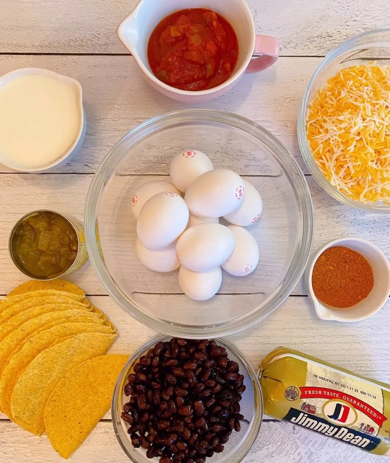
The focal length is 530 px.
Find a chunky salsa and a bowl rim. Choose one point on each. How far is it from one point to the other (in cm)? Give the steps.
Chunky salsa: at (193, 49), depth ~ 48.5 cm
Bowl rim: at (295, 261), depth ~ 53.1 cm
Offset across the image ~ 22.0 cm
Depth offset = 53.1 - 48.5 = 4.6 cm
Straight-line distance = sqrt(offset across the image**2 + depth offset**2) = sqrt(22.0**2 + 4.6**2) = 22.5 cm
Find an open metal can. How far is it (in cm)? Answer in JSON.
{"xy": [79, 252], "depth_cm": 52.7}
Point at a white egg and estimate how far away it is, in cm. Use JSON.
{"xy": [215, 193], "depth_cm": 46.5}
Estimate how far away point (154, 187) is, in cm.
51.1
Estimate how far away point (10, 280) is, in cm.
55.9
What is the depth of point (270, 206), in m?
0.549
